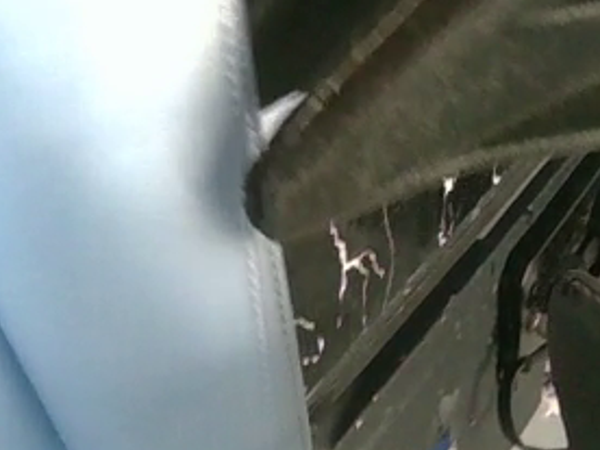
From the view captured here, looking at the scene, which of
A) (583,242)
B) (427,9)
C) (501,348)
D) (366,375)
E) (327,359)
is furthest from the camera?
(583,242)

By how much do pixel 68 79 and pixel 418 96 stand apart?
3.6cm

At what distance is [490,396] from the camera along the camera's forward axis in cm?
38.5

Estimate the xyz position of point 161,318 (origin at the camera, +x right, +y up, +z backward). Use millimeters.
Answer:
(-17, -11, -116)

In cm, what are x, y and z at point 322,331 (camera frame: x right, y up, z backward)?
(0.6, -2.7, -24.7)

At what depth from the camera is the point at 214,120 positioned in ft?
0.332

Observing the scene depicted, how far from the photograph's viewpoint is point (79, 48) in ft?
0.295

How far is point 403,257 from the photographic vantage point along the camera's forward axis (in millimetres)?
274

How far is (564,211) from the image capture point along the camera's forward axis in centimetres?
37.9

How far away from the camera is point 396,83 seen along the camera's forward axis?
3.82 inches

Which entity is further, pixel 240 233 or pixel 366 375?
pixel 366 375

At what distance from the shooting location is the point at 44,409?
13.0cm

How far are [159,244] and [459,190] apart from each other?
0.654ft

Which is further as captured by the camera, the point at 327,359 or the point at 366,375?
the point at 366,375

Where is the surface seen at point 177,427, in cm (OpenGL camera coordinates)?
(-1.6, -2.7, -12.9)

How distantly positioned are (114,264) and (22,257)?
1.0 centimetres

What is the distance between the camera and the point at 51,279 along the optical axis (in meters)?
0.109

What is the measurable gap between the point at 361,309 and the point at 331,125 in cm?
16.6

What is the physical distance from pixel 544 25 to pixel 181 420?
69 mm

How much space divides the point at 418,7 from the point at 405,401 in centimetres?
23.7

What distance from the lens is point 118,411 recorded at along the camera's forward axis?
0.413 ft

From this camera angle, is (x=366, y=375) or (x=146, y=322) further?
(x=366, y=375)

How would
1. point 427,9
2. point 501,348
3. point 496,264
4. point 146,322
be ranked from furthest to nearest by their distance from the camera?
point 501,348 → point 496,264 → point 146,322 → point 427,9
